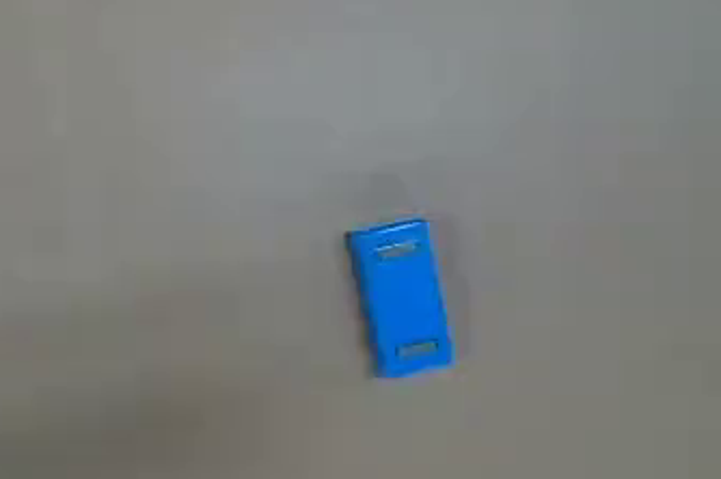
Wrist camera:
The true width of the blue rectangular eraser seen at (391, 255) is 2 inches.
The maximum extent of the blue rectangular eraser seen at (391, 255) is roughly 4 inches.
